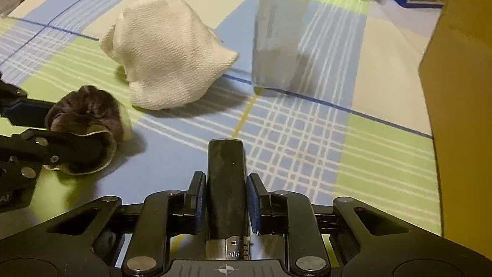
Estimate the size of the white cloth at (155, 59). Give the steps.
Real size ≈ 7.5 cm
Endpoints: (129, 86), (199, 16)
Apparent size = √((199 − 129)² + (86 − 16)²) = 99 px
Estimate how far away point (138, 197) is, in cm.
16.9
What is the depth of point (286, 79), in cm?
22.0
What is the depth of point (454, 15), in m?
0.17
